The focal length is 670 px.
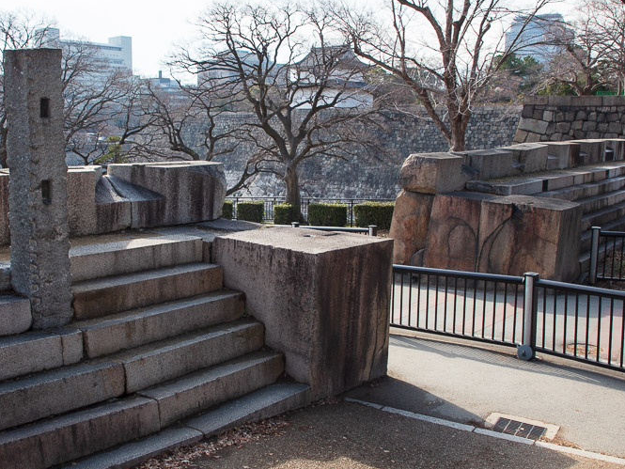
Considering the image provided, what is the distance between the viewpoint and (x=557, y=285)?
6706 mm

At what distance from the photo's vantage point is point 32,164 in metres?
4.27

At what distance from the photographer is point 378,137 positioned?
28377mm

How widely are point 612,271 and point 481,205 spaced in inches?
85.3

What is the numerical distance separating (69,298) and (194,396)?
1.10 m

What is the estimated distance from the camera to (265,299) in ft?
18.1

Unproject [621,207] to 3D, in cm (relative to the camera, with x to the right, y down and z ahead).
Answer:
(642, -57, 1449)

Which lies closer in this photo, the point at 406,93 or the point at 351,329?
the point at 351,329

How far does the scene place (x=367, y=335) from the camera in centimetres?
573

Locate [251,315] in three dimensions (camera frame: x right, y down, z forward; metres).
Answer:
(-0.51, 0.68, 5.63)

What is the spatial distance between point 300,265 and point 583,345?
3.82 meters

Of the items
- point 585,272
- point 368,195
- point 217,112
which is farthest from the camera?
point 368,195

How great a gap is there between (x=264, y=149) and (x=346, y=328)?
63.4 feet

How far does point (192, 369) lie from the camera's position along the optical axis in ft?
16.1

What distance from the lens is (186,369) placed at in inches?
191

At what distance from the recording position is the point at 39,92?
424cm

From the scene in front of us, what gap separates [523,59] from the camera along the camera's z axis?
46.7 metres

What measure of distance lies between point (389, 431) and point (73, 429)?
2.20 m

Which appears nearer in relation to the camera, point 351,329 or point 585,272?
point 351,329

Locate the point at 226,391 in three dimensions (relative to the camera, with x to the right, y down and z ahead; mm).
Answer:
(-636, 1151, 4914)

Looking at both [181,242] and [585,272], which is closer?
[181,242]

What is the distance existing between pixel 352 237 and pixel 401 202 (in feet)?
17.6

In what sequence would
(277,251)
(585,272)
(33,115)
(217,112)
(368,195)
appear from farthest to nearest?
1. (368,195)
2. (217,112)
3. (585,272)
4. (277,251)
5. (33,115)
